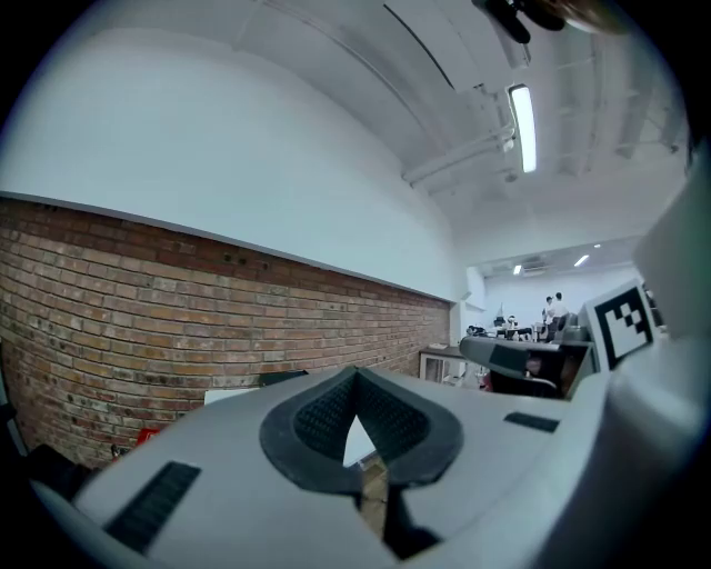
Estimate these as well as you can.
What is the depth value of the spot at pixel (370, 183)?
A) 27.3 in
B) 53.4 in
B) 53.4 in
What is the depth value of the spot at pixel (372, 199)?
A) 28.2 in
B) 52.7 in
B) 52.7 in
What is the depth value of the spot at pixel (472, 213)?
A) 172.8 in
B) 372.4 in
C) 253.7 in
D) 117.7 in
D) 117.7 in
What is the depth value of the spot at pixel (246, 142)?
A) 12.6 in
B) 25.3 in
B) 25.3 in
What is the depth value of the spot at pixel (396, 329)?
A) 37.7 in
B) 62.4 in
B) 62.4 in
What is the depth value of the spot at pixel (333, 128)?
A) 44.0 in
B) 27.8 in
A) 44.0 in
